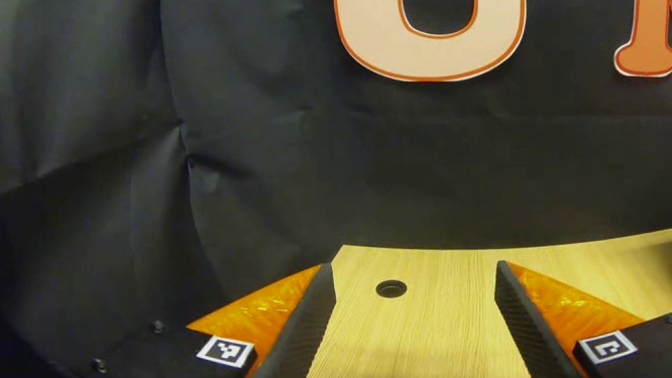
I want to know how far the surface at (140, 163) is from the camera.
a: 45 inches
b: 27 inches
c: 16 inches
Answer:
c
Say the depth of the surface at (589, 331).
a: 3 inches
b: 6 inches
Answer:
a
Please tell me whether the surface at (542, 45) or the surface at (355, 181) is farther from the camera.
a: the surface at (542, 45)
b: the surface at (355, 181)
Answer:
b
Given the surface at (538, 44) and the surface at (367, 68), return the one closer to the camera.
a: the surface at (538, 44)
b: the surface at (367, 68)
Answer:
a
